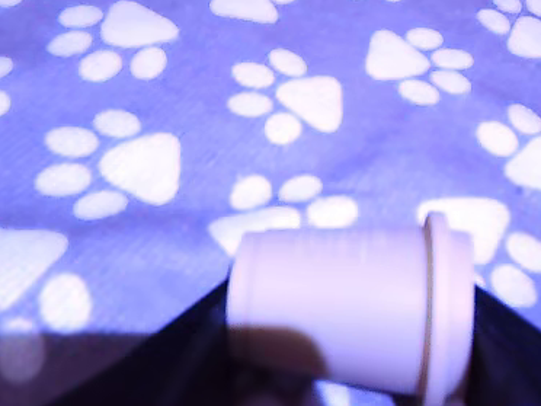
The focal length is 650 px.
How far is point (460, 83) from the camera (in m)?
0.185
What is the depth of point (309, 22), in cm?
19.3
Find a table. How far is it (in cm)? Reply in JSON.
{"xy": [284, 16], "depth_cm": 19.3}
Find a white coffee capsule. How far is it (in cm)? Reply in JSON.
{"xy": [333, 300], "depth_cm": 11.1}
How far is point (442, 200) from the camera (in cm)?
15.8
